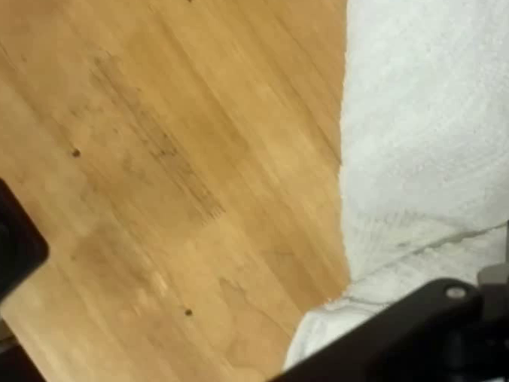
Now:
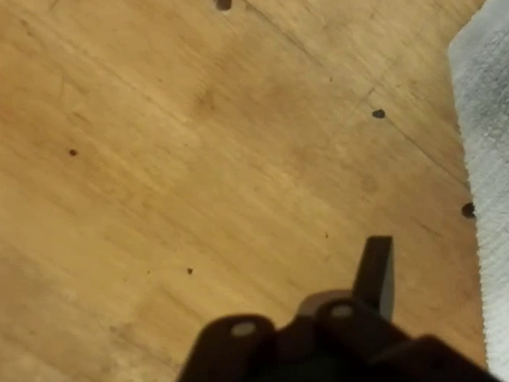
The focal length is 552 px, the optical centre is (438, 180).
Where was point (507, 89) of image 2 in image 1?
out of view
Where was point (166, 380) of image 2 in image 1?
[127, 132]
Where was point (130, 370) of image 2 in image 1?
[96, 115]
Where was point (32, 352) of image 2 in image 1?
[14, 82]
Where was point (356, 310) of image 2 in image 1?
on the gripper
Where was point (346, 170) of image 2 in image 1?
out of view
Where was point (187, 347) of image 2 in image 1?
[159, 91]
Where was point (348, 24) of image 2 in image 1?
out of view
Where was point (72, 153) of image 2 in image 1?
out of view
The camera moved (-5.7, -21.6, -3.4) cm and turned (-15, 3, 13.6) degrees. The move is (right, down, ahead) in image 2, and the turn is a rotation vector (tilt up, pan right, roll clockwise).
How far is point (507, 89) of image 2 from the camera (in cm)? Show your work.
In image 1: out of view, so can't triangulate
Estimated depth ≈ 26.0 cm
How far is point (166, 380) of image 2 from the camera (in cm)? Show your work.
In image 1: (127, 132)
Lens distortion: small
Without the rotation = (127, 132) rotated by (15, -3, -13.6) degrees = (53, 63)
Parallax in y = 63 − 380 = -317 px
Pixels from centre = 63 − 180 = -117 px
Depth = (focal length × move down − pixels from centre × move ahead) / parallax = (552 × (-21.6) − (-117) × (-3.4)) / (-317) = (-11923.2 − 397.8) / (-317) = -12321 / (-317) = 38.9 cm
